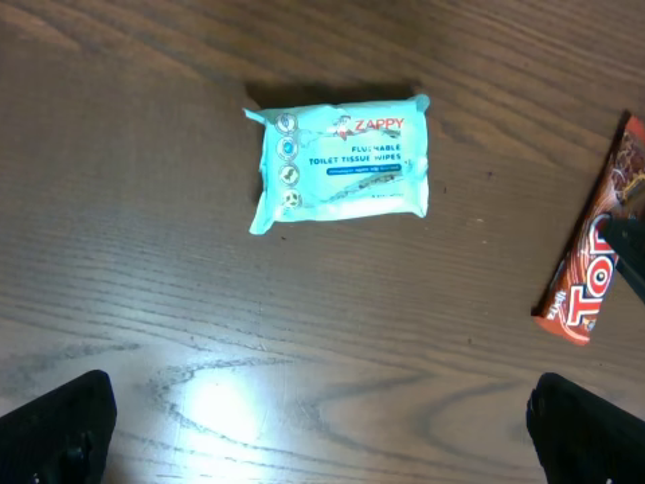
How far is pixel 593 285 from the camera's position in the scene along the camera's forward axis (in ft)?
1.169

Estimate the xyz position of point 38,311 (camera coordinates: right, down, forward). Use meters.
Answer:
(-0.184, 0.045, 0.279)

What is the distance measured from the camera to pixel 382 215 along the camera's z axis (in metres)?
0.320

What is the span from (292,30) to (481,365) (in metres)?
0.294

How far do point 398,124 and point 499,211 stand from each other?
0.120 m

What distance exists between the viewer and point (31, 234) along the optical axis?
270mm

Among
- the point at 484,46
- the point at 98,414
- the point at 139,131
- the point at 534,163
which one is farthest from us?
the point at 534,163

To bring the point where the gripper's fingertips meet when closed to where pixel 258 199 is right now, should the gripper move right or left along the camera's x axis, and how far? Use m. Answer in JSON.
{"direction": "left", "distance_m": 0.042}

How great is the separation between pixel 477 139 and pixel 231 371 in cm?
25.0

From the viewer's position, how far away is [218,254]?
299 mm

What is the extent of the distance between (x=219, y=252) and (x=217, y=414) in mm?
122

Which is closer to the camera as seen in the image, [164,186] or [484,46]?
[164,186]

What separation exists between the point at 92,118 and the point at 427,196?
0.232 metres

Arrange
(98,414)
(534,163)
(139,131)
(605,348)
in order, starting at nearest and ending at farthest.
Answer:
(98,414)
(139,131)
(534,163)
(605,348)

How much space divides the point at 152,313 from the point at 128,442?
0.321 ft

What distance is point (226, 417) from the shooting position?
0.321 metres

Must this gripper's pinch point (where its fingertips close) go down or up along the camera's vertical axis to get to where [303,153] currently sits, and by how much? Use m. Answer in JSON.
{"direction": "up", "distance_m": 0.088}

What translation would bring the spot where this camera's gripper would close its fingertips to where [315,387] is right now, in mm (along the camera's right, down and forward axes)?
(-4, 77, 237)

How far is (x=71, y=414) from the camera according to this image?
0.276ft

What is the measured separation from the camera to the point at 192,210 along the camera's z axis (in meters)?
0.290

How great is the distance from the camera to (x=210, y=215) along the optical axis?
0.961 ft

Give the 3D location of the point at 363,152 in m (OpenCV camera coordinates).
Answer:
(0.026, -0.056, 0.277)

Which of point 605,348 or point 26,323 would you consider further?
point 605,348

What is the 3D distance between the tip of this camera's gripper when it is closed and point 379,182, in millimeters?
205

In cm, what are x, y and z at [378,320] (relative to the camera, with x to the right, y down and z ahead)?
(4.3, 6.0, 33.4)

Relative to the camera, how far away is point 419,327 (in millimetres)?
343

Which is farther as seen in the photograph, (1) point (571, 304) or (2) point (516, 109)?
(1) point (571, 304)
